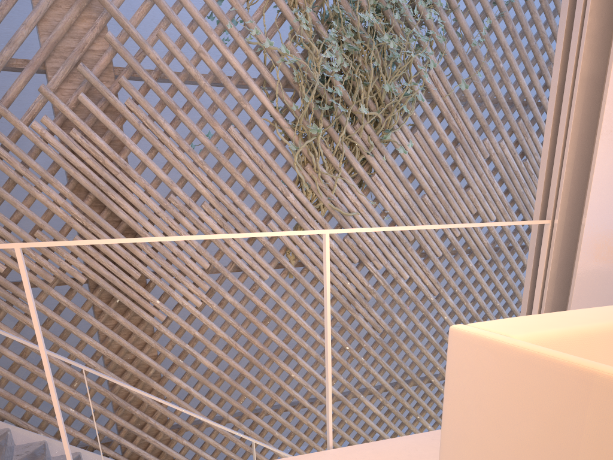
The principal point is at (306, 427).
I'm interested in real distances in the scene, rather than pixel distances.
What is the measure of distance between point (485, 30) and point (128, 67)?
1.78 meters

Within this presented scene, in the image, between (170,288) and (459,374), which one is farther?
(170,288)

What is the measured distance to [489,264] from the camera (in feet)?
10.1

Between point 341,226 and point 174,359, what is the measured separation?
1.10m

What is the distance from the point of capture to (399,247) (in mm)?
2682

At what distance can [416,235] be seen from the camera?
270 centimetres

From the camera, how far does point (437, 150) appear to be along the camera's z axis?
2582 mm

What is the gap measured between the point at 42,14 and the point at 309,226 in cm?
127

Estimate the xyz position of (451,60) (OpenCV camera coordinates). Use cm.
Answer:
(72, -183, 245)

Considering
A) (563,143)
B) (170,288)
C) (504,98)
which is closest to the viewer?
(563,143)

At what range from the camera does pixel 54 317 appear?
6.82ft

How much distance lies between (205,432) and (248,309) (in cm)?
109

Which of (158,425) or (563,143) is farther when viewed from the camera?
(158,425)

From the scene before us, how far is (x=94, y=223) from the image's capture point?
2.08 m

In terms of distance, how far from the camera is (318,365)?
278 centimetres

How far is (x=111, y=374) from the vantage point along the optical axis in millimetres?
2257

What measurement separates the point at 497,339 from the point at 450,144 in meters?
2.43

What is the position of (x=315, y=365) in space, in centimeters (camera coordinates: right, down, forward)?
(5, -35, 277)

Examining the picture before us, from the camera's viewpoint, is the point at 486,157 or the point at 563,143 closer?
the point at 563,143

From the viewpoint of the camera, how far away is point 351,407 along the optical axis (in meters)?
2.90

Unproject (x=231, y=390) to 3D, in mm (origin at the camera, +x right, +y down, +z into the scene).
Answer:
(-397, -197, 2602)

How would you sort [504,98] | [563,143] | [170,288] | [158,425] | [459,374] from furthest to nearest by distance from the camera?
[504,98], [158,425], [170,288], [563,143], [459,374]

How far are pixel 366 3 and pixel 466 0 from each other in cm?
58
